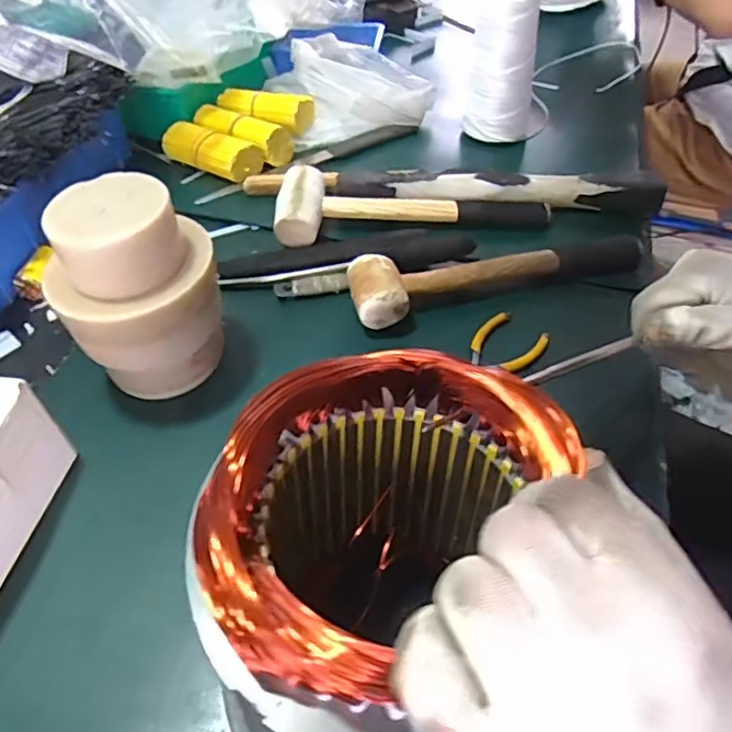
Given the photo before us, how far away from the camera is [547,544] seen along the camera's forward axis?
17.5cm

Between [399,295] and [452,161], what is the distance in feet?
1.03

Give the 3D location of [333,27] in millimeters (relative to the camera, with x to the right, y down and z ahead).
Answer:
(-46, -493, 855)

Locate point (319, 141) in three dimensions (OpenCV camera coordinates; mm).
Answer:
(-55, -271, 718)

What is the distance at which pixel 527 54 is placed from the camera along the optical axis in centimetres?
63.0

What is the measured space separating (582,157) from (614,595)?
71.1 cm

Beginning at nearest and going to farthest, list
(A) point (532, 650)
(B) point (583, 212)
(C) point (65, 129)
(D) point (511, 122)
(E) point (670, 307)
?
(A) point (532, 650), (E) point (670, 307), (C) point (65, 129), (B) point (583, 212), (D) point (511, 122)

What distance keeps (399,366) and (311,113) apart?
540 millimetres

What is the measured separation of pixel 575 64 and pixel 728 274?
627 mm

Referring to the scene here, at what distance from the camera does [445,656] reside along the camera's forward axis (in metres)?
0.17

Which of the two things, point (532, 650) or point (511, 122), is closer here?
point (532, 650)

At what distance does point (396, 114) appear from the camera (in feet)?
2.29

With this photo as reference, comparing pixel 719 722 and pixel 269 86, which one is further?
pixel 269 86

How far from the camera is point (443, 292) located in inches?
20.39

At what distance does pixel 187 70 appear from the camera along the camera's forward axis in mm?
651

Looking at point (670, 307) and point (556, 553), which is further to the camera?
point (670, 307)

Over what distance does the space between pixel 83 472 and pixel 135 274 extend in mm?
152

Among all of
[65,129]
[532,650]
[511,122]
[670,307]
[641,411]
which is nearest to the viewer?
[532,650]

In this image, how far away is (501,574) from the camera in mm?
170

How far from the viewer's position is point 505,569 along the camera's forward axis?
171 mm

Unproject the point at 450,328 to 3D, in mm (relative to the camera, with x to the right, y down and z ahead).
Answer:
(72, -33, 517)

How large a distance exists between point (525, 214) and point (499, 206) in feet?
0.09

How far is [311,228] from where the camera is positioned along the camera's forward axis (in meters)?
0.57
